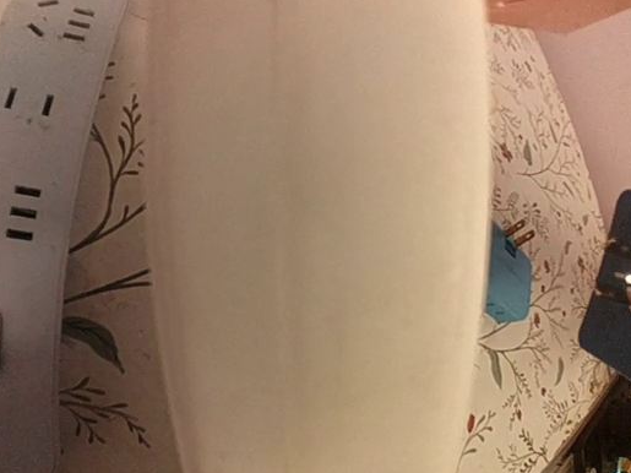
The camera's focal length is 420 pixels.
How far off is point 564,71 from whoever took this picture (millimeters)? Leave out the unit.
539
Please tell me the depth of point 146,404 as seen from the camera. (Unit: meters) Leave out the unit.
0.127
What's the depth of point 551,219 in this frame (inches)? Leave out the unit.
13.9
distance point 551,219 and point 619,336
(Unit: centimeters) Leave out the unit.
28.9
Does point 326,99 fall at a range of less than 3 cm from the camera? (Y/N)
N
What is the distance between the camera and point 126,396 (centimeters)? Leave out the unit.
12.3
